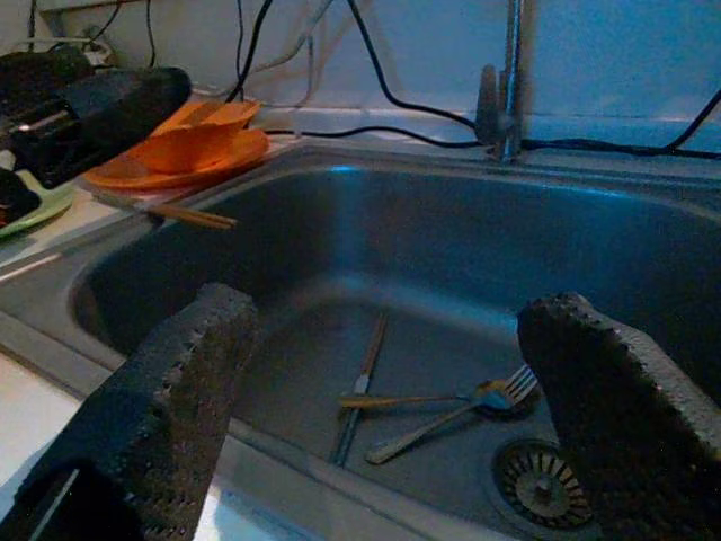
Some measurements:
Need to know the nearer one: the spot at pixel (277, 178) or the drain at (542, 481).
The drain at (542, 481)
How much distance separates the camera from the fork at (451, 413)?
Around 41.9 cm
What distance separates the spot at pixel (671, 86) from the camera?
Around 41.5 cm
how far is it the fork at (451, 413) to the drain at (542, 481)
Around 9.2 cm
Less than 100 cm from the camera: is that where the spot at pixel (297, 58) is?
Yep
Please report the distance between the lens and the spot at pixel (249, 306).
Around 9.9 cm
